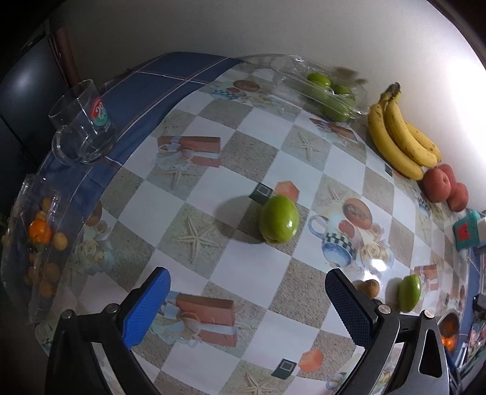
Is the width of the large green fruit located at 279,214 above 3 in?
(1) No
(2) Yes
(1) No
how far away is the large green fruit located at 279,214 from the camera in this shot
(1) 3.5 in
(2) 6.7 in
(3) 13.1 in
(2) 6.7 in
